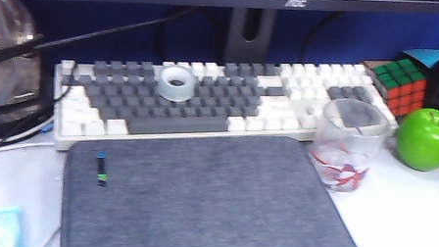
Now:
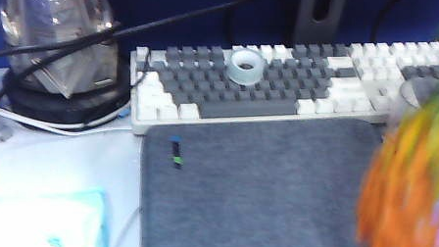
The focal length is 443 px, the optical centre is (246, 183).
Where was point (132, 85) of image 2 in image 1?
[56, 99]
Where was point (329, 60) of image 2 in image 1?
[259, 79]
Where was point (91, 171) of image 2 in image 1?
[8, 189]
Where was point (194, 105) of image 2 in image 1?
[122, 121]
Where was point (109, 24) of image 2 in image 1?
[30, 37]
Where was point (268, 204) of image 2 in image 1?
[196, 221]
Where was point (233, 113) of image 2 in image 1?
[163, 129]
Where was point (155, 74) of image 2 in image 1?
[81, 88]
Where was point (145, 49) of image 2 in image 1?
[71, 62]
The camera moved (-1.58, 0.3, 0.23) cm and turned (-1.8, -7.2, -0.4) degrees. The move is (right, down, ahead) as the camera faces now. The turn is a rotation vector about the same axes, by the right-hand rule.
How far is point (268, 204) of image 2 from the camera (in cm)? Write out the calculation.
Match in image 1: (196, 221)
Lens distortion: small
With the camera's turn undone = (196, 221) rotated by (1.8, 7.2, 0.4) degrees = (252, 207)
Parallax in x = 252 - 268 = -16 px
Pixels from centre = 252 - 246 = 6 px
Depth = (focal length × move right - pixels from centre × move ahead) / parallax = (443 × (-1.58) - 6 × 0.23) / (-16) = (-699.94 - 1.38) / (-16) = -701.32 / (-16) = 43.8 cm
